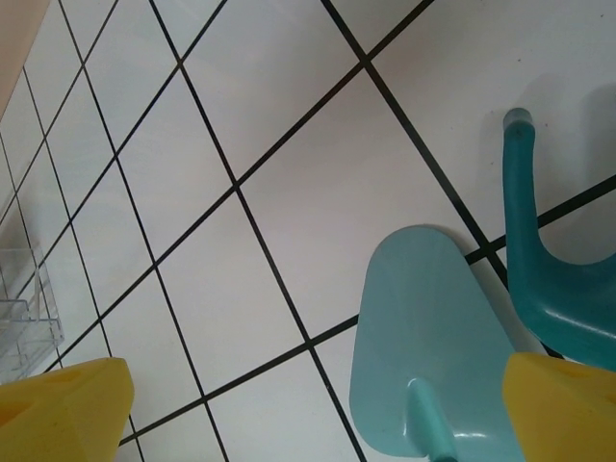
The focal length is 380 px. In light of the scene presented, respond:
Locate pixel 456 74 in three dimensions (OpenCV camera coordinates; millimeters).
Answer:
(60, -64, 151)

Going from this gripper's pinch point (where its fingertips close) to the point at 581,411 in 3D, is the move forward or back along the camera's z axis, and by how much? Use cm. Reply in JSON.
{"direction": "back", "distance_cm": 2.6}

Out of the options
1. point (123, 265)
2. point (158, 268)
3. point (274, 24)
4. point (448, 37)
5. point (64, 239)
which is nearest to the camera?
point (448, 37)

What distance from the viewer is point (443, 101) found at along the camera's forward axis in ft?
0.508

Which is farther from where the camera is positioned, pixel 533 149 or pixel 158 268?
pixel 158 268

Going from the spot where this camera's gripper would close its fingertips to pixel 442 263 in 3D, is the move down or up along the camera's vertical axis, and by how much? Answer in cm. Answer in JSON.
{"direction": "up", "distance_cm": 2.3}

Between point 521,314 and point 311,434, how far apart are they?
0.127 metres

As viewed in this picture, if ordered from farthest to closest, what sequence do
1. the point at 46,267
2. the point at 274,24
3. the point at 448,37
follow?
the point at 46,267 → the point at 274,24 → the point at 448,37

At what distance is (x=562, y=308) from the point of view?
0.379 ft

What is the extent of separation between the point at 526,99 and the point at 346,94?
77 mm

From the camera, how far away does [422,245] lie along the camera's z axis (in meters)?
0.156

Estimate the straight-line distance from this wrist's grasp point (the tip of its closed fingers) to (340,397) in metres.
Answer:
0.106

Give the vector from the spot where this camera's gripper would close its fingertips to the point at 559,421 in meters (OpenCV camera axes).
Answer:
(0.047, 0.002, -0.020)

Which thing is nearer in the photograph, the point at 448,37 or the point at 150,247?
the point at 448,37

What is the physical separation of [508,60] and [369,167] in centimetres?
6.7

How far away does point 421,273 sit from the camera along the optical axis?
0.496 ft

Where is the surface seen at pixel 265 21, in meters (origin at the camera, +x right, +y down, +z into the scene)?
(-0.023, -0.118, 0.209)

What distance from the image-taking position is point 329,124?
18.7 cm

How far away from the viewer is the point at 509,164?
13.7cm

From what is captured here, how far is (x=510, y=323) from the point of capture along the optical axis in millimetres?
141

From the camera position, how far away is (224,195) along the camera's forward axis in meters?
0.231

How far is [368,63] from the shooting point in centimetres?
17.4

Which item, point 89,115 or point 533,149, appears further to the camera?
point 89,115

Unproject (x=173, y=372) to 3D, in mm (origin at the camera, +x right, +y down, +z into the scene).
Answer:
(-95, 97, 267)

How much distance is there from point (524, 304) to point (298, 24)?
16.8 centimetres

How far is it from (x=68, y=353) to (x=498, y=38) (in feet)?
1.386

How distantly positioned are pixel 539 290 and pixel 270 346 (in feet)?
0.458
